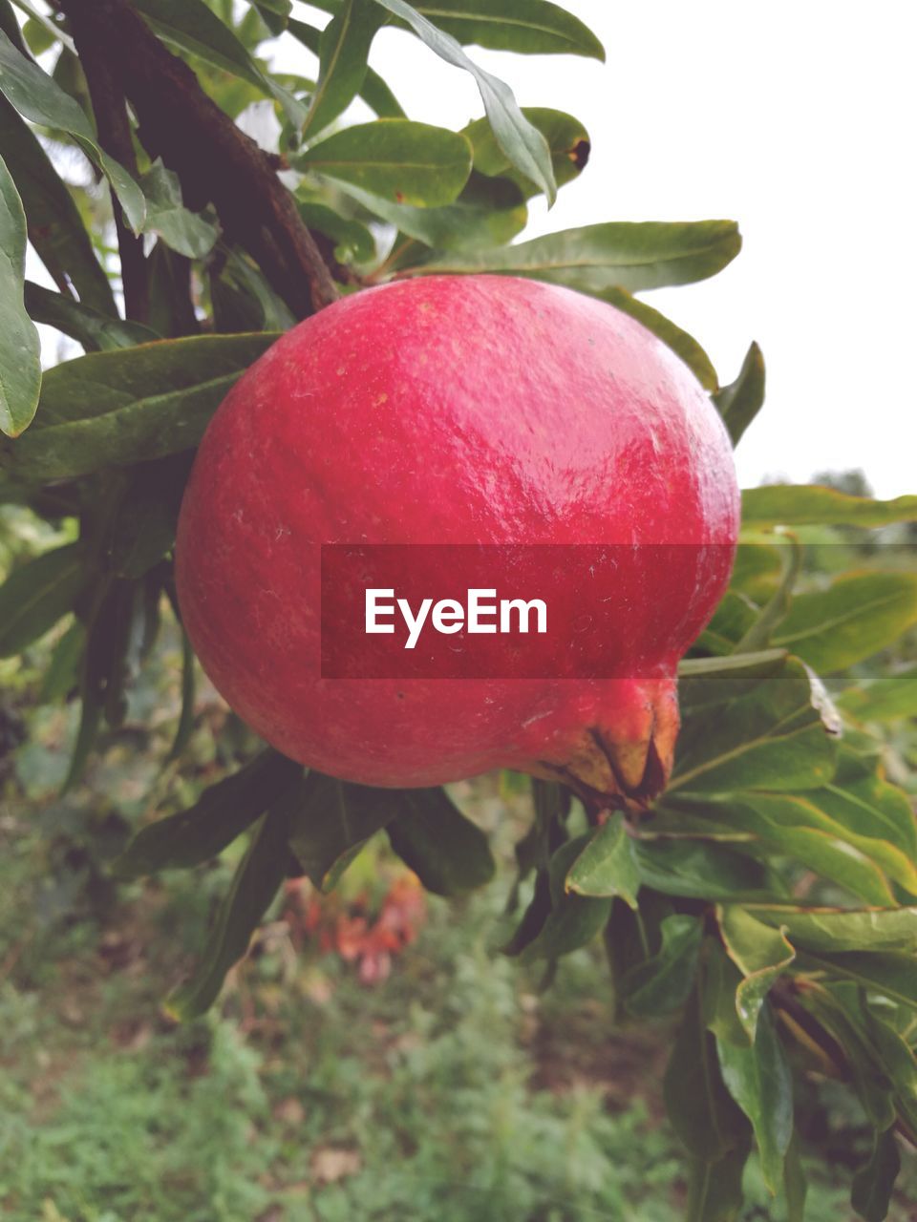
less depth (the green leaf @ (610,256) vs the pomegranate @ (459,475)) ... The pomegranate
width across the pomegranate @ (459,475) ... 8.2 cm
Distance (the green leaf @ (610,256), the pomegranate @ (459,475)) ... 8.8 cm
